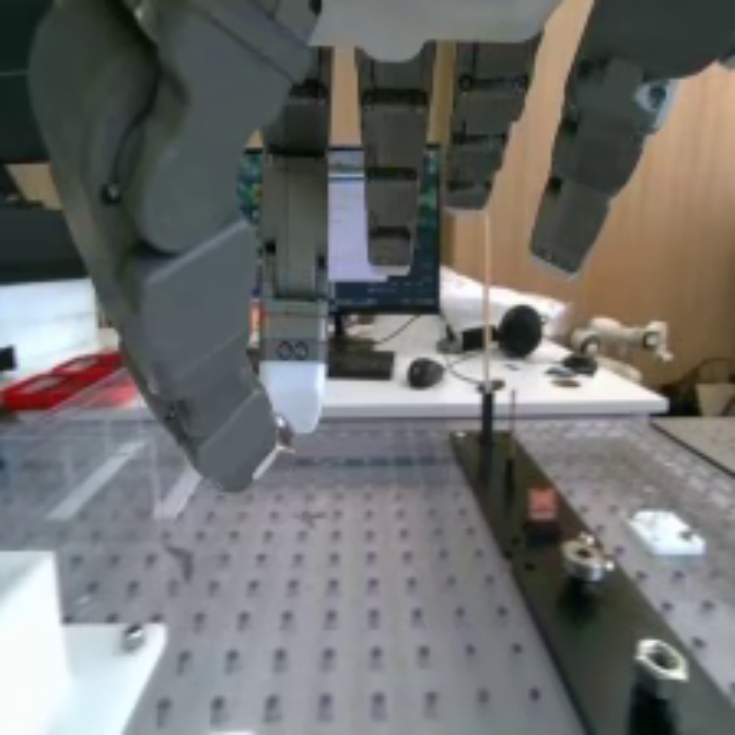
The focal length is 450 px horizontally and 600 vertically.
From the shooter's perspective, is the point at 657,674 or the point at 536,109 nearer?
the point at 657,674

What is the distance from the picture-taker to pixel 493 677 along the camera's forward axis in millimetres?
219

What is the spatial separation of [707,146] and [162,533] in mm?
3072

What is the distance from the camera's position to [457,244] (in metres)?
2.206

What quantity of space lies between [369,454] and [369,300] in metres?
0.747

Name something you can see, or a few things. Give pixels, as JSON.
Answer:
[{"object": "white container", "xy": [24, 644]}, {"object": "smaller nut", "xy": [283, 434]}]

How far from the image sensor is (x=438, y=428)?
1.619 feet

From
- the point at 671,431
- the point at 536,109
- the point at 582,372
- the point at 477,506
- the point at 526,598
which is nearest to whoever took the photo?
the point at 526,598

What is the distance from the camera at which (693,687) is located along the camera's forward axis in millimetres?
206

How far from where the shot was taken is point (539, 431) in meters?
0.488

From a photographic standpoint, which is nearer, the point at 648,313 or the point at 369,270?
the point at 369,270

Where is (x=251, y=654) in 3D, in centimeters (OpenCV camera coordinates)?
(-6.3, 11.3, 23.1)

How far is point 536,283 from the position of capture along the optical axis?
252.1 cm

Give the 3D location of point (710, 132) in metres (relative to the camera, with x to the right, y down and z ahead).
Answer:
(1.846, -0.959, 2.434)

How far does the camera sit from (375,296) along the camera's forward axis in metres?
1.162

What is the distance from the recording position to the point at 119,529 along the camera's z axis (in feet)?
1.078

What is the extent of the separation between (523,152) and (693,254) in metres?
1.087

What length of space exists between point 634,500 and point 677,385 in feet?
8.530
